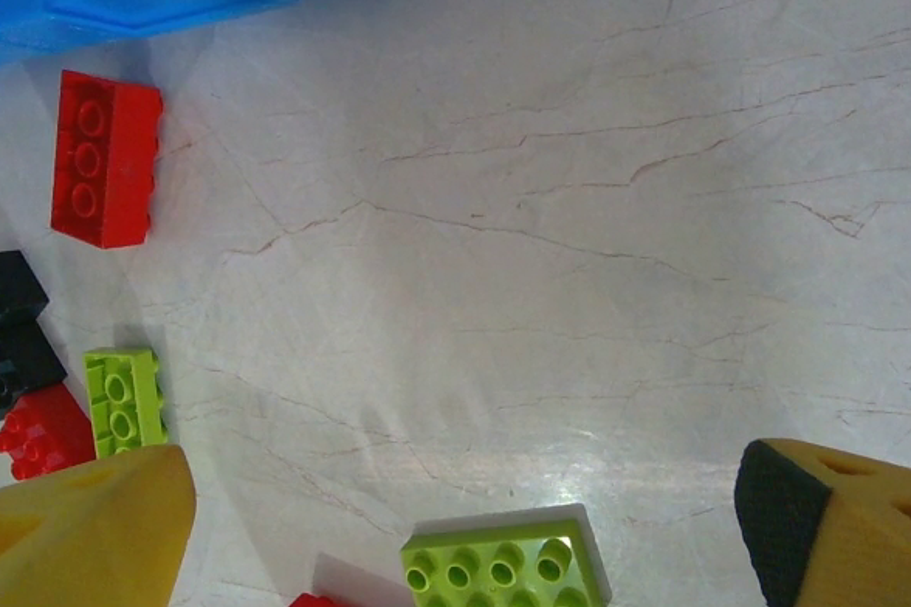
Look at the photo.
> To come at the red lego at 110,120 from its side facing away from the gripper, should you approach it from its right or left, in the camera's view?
left
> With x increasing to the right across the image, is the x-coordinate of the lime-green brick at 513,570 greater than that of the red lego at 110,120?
yes
